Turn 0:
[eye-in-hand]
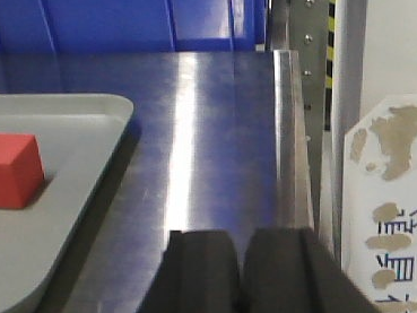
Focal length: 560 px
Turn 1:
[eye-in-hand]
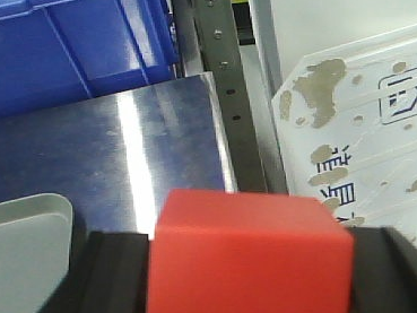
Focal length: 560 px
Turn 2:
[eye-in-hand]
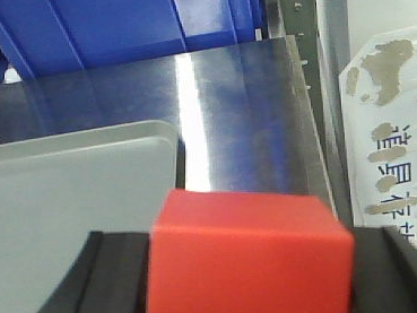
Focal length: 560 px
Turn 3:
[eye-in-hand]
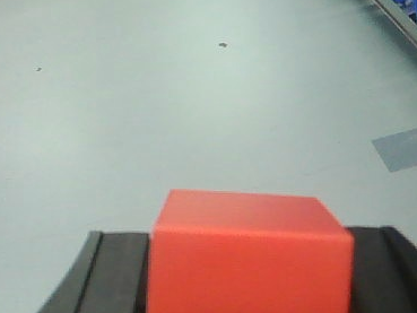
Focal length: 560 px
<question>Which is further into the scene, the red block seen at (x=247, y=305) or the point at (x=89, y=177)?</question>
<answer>the point at (x=89, y=177)</answer>
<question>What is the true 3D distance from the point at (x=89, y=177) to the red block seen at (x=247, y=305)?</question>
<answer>139.6 cm</answer>
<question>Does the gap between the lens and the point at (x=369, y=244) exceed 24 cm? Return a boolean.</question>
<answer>false</answer>
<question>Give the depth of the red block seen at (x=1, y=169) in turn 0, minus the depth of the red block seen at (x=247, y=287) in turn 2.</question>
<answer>25.9 cm</answer>
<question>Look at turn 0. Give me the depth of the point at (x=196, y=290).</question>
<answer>9.5 cm</answer>
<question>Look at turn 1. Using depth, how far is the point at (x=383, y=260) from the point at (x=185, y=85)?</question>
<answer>50.9 cm</answer>
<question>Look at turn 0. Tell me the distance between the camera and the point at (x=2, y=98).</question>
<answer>48.2 cm</answer>
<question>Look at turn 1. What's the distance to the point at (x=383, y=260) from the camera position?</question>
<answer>9.8 cm</answer>
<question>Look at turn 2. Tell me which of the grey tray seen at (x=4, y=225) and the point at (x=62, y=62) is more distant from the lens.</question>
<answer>the point at (x=62, y=62)</answer>
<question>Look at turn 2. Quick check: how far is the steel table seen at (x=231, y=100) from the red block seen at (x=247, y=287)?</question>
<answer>50.4 cm</answer>
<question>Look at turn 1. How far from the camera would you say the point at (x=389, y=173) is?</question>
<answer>104.7 cm</answer>
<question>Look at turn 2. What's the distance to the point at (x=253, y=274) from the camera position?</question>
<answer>9.2 cm</answer>
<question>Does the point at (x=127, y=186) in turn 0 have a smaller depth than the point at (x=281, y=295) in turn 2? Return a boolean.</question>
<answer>false</answer>
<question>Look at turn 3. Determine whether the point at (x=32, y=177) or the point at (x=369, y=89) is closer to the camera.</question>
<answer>the point at (x=369, y=89)</answer>
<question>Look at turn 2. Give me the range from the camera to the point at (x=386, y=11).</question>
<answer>85.8 cm</answer>
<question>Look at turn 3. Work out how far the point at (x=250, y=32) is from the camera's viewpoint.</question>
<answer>190.0 cm</answer>
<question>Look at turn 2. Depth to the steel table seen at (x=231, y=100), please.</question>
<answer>59.0 cm</answer>
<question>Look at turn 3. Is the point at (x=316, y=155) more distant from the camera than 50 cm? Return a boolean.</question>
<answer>true</answer>
